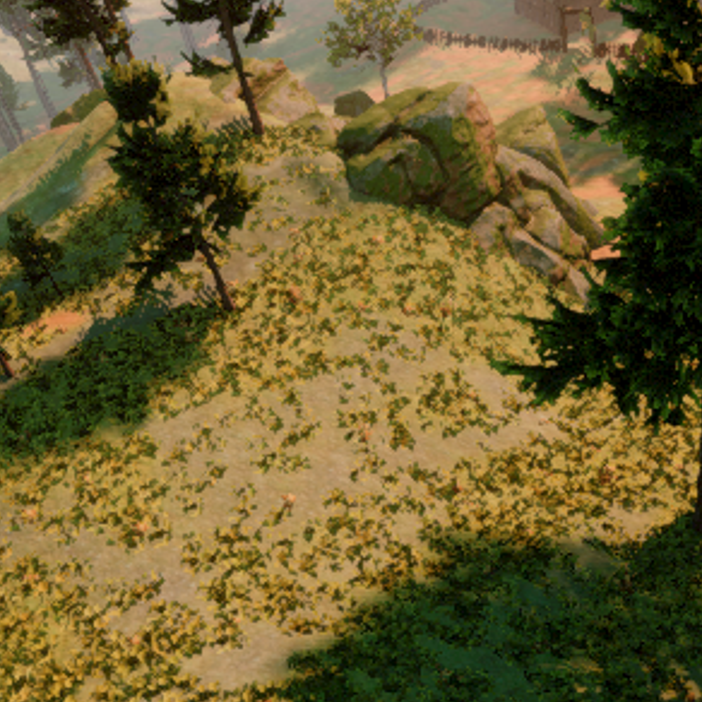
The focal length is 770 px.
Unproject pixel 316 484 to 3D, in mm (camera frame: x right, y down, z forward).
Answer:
(-1101, 4147, 23038)

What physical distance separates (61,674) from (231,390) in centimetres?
1054

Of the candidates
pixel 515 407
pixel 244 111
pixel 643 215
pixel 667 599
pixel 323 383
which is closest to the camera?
pixel 643 215

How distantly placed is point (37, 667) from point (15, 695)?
80cm

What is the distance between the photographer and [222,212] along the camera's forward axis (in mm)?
25787

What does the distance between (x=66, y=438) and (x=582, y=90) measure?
17.0m

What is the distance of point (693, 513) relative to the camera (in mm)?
22471

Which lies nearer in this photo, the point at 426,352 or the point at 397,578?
the point at 397,578

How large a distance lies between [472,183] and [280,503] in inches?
701

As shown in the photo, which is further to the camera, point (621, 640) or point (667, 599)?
point (667, 599)

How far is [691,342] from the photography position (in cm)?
1641

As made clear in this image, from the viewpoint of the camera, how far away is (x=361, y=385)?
2645cm

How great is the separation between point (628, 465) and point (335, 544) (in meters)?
10.5

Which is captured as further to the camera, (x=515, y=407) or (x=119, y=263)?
(x=119, y=263)

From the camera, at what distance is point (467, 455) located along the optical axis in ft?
84.5

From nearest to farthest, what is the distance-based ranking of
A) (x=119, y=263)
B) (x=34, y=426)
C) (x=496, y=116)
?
(x=34, y=426)
(x=119, y=263)
(x=496, y=116)

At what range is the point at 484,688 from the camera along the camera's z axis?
1586cm

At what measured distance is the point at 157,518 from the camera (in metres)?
21.3

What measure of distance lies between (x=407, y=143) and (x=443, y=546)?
688 inches

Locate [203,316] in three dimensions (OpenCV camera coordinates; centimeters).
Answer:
(-542, -112, 2801)

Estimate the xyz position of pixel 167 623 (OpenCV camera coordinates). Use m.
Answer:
(-4.68, 6.95, 18.53)

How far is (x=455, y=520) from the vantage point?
23053 mm

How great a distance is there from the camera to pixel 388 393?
26.6 metres
